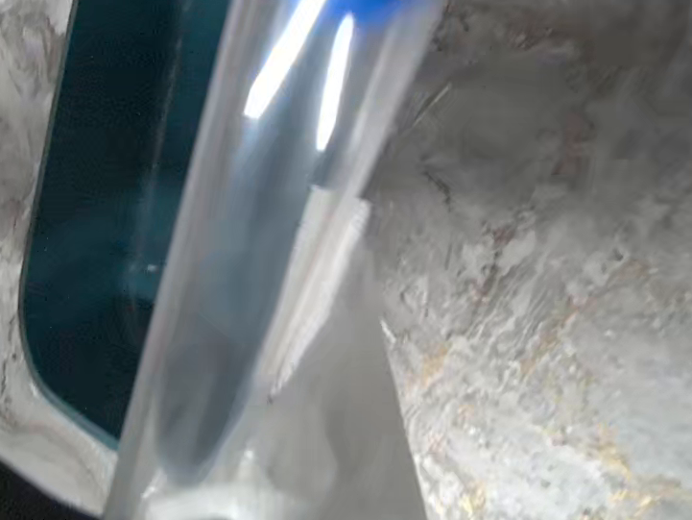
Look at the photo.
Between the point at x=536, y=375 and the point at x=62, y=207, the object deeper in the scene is the point at x=62, y=207.
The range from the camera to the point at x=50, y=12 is 43.4 centimetres.
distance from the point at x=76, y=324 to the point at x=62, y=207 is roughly 5.9 centimetres
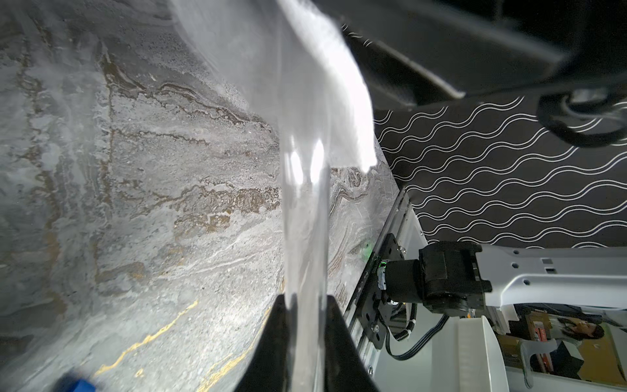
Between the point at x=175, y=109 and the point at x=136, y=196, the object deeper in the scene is the point at x=175, y=109.
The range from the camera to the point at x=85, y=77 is 16.2 centimetres.
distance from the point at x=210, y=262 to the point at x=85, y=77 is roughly 16.3 centimetres
